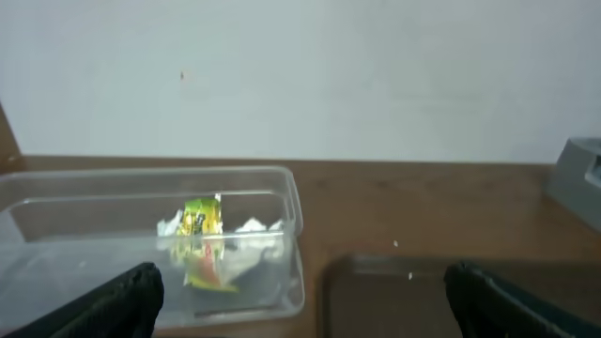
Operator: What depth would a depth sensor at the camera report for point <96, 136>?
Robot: 61.3 centimeters
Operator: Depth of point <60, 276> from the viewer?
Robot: 26.0 centimeters
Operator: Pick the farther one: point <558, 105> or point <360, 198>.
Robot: point <558, 105>
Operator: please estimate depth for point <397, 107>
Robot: 59.4 centimeters
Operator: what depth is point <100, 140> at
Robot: 61.6 centimeters
